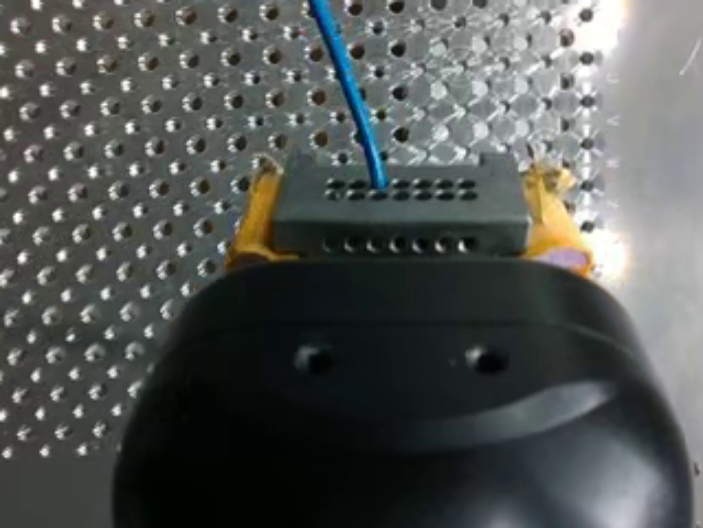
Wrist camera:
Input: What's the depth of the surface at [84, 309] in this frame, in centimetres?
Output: 34 cm.
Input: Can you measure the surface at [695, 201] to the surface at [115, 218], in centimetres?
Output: About 29 cm, straight-line.
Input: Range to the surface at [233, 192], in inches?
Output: I'd estimate 13 in.
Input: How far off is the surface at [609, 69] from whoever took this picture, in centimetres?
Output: About 31 cm.
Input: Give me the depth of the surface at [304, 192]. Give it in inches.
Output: Around 5 in.
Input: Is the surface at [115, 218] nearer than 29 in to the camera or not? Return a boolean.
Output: True
